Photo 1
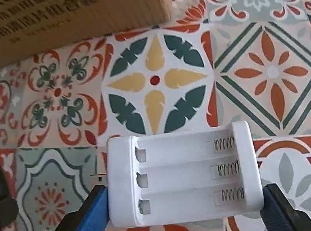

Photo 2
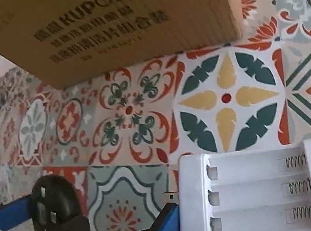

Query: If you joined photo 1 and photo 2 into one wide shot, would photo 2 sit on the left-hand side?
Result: Yes
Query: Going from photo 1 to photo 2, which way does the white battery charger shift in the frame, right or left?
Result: Right
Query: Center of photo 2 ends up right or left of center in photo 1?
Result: Left
